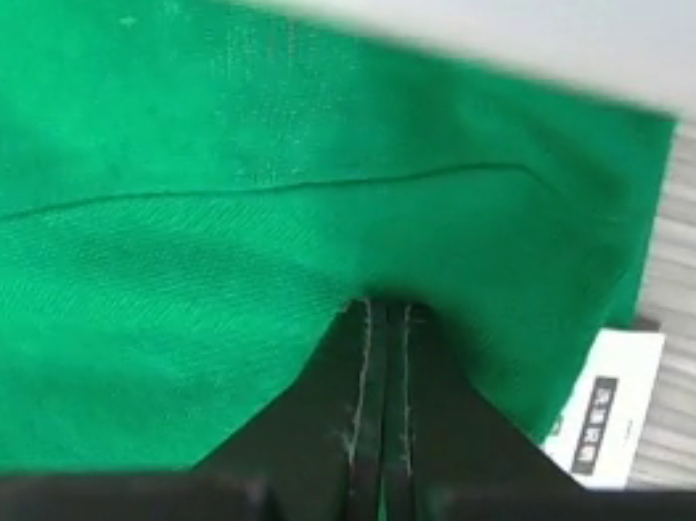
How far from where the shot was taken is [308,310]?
14.9 centimetres

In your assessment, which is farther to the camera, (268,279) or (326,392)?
(268,279)

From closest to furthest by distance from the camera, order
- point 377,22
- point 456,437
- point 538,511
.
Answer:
point 538,511 < point 456,437 < point 377,22

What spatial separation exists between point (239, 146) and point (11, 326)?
44 mm

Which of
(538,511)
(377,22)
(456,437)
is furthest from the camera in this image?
(377,22)

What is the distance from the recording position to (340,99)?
140mm

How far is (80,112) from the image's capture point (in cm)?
14.5

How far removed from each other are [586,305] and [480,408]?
48 mm

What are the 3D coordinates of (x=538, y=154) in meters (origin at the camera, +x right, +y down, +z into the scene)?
(0.026, -0.014, 0.139)

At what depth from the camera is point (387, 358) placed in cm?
12.1

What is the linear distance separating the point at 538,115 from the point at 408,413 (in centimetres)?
5.4

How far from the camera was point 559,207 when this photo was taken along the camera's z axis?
0.463 feet

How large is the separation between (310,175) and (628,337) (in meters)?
0.05

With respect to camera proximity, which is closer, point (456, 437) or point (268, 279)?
point (456, 437)

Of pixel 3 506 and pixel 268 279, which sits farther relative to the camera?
pixel 268 279

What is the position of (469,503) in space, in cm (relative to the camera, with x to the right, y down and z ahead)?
(0.4, 0.8, 3.6)

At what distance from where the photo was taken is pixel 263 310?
5.88 inches

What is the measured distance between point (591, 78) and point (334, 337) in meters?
0.05

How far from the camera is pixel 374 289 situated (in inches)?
5.79

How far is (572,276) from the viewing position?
0.14 meters

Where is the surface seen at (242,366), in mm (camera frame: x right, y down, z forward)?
(-15, 15, 152)

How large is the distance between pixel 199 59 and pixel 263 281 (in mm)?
32

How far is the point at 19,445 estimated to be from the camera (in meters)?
0.16
